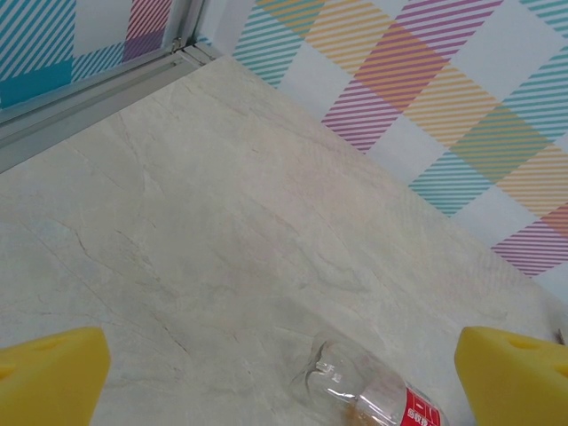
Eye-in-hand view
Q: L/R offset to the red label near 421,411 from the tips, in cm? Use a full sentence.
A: The lateral offset of the red label near 421,411 from the gripper fingertips is 9.9 cm right.
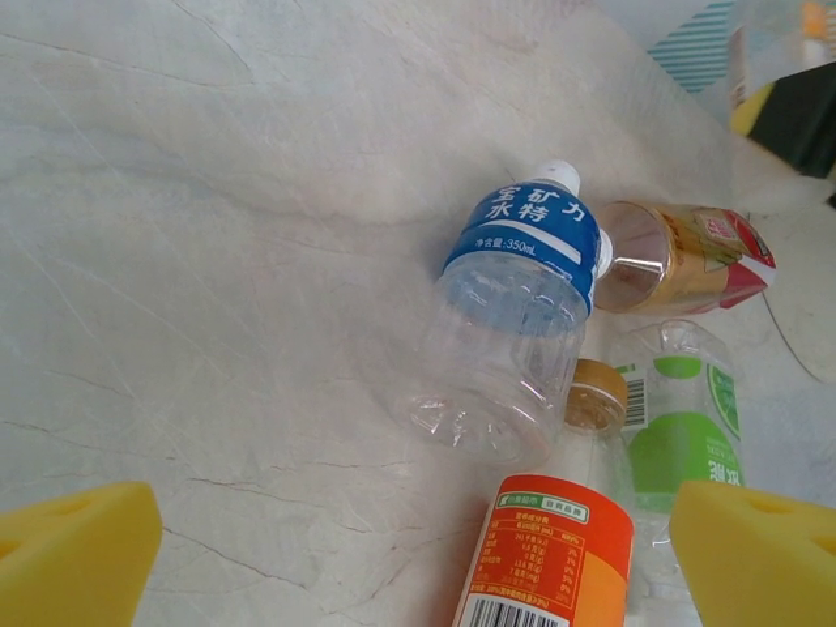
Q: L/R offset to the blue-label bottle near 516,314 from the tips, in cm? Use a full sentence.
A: The lateral offset of the blue-label bottle near 516,314 from the gripper fingertips is 4.1 cm right.
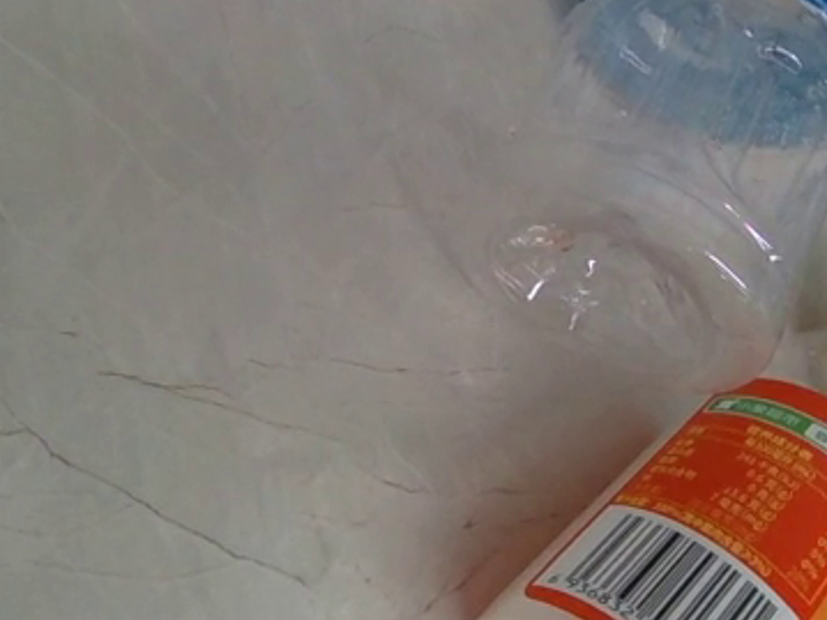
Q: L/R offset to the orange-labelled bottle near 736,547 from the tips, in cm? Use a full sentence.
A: The lateral offset of the orange-labelled bottle near 736,547 from the gripper fingertips is 6.0 cm right.
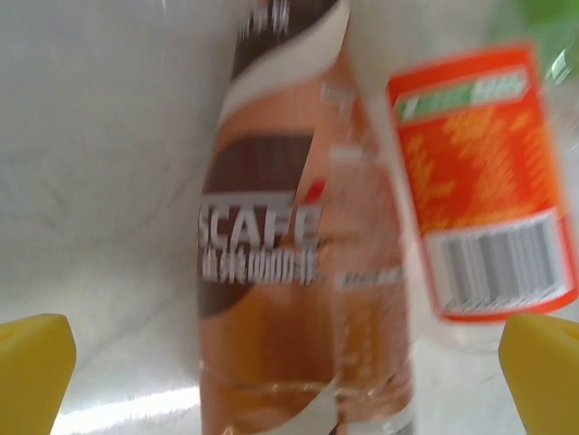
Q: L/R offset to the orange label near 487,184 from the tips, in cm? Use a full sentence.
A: The lateral offset of the orange label near 487,184 from the gripper fingertips is 5.4 cm right.
